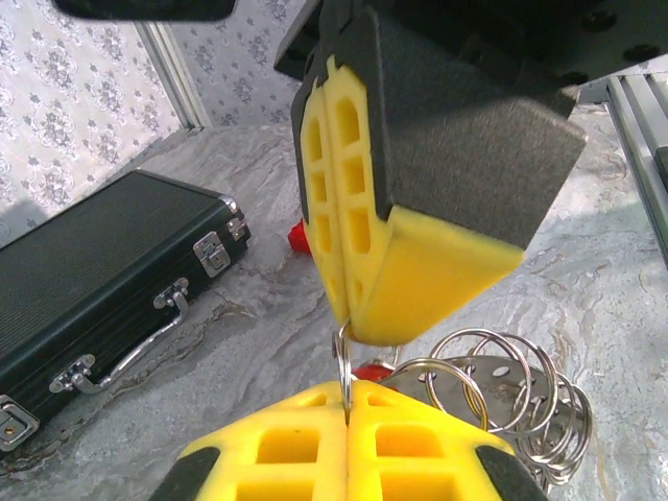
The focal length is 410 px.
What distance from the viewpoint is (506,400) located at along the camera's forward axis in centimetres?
24.0

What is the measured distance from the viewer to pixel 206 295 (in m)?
0.400

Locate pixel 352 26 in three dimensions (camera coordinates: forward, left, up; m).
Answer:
(0.080, -0.003, 0.044)

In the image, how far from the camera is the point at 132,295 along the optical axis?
0.338 metres

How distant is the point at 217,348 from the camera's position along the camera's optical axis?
34.7 centimetres

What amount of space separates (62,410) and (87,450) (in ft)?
0.176

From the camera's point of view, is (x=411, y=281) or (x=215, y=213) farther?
(x=215, y=213)

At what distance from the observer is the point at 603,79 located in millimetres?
568

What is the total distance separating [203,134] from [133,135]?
123 mm

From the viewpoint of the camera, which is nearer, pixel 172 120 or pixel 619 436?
pixel 619 436

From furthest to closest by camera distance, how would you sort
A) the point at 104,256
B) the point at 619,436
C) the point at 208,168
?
the point at 208,168 > the point at 104,256 > the point at 619,436

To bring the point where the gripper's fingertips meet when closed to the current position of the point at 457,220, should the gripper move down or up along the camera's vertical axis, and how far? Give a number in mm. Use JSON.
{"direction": "up", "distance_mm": 41}

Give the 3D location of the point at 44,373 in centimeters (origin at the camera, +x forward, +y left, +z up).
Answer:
(30.0, 21.8, -9.0)

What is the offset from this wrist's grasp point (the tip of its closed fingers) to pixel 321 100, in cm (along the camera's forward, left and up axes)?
(0.4, 0.5, 7.1)

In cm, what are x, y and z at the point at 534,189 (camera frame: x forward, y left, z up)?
(8.6, -4.2, 1.3)

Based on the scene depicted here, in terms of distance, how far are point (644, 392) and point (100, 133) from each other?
0.759 meters

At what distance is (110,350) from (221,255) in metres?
0.123

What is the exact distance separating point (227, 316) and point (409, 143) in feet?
1.082

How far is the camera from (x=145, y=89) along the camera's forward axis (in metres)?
0.737

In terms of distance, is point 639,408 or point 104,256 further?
point 104,256

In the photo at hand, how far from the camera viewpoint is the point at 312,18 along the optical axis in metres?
0.108

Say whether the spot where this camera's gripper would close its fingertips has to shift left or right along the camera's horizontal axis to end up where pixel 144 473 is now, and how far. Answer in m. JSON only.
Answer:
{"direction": "left", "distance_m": 0.134}

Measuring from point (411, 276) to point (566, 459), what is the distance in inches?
7.67

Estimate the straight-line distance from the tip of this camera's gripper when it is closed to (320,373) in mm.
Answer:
223

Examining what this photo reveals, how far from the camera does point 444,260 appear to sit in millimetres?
80

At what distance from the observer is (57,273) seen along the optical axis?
0.358 metres

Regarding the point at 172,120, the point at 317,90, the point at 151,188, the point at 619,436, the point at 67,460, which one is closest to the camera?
the point at 317,90
